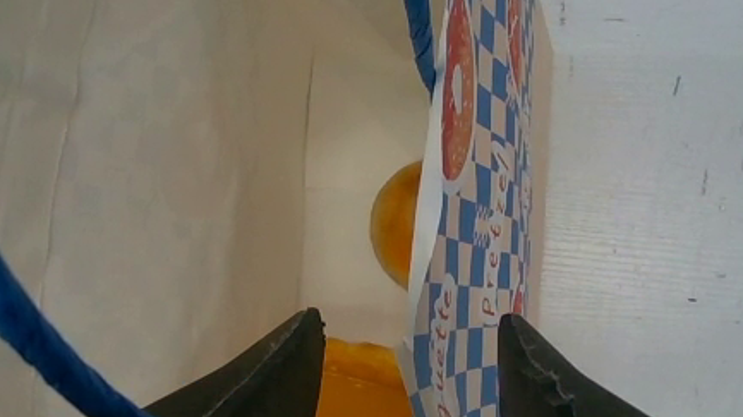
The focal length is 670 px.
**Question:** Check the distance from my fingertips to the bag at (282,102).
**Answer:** It's 261 millimeters.

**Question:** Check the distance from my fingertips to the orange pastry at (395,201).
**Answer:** It's 235 millimeters.

